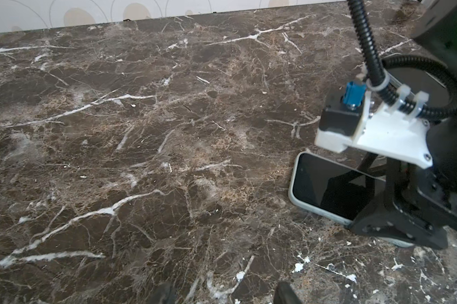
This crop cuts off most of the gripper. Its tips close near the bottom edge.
Left or right: where is the phone at 331,189 relative to the jaws? Tell me briefly.
Answer: The answer is right.
